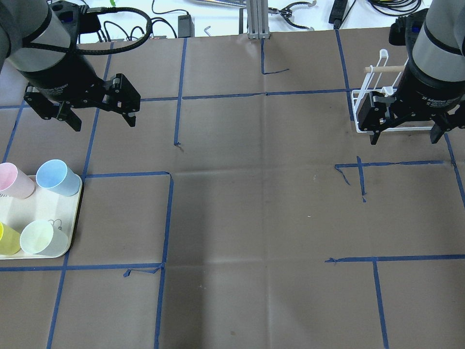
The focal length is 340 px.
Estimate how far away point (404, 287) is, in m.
0.75
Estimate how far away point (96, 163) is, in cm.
91.7
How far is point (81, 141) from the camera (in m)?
0.95
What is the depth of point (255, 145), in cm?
91.2
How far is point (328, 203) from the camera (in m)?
0.83
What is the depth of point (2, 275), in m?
0.81
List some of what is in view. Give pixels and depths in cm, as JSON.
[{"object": "pink plastic cup", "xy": [5, 178], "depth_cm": 86.2}, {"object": "white plastic cup", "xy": [39, 237], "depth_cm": 80.3}, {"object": "white wire cup rack", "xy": [381, 79], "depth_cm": 97.5}, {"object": "cream plastic tray", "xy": [43, 204], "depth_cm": 87.3}, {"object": "aluminium frame post", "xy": [257, 26], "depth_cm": 102.7}, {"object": "black power adapter", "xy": [185, 25], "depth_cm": 121.2}]
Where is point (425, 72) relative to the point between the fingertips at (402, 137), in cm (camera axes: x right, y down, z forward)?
-4.6, -5.4, -16.5
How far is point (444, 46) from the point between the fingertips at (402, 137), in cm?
22.0
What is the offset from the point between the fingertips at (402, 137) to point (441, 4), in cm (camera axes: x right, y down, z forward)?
-6.1, -9.7, -22.7
